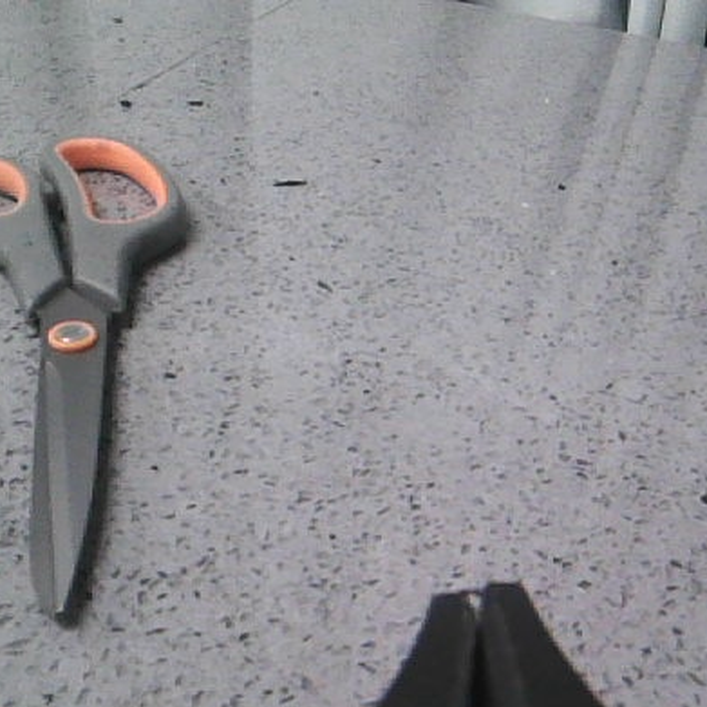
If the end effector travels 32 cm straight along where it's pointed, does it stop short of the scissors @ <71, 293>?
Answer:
no
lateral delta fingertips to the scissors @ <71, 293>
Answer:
105 mm to the left
